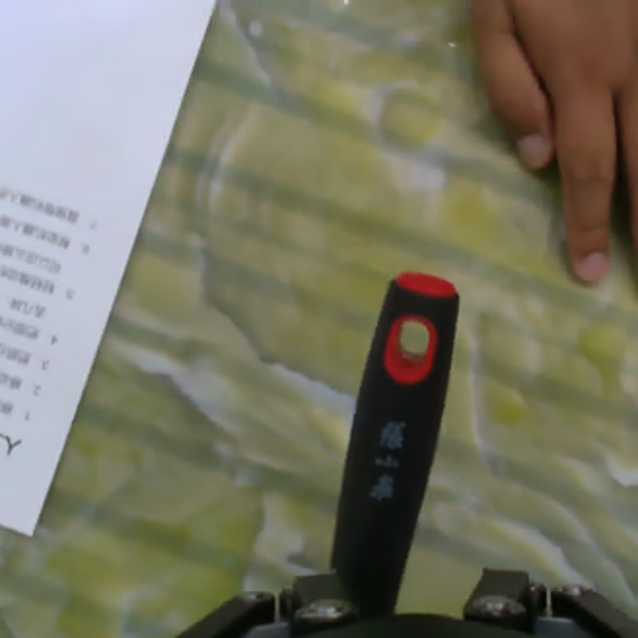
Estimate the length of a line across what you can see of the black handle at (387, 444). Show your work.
Physical span ≈ 2.4 cm
Endpoints: (351, 437), (433, 454)
Span in pixels = √((433 - 351)² + (454 - 437)²) = 84 px
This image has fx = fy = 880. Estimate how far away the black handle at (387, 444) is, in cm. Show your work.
Depth = focal length · physical span / span in pixels = 880 · 2.4 / 84 = 25.1 cm
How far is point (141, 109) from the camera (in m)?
0.395
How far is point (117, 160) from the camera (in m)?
0.395
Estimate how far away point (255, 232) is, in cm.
39.3
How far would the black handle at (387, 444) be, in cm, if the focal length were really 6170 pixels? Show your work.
Depth = focal length · physical span / span in pixels = 6170 · 2.4 / 84 = 176.3 cm
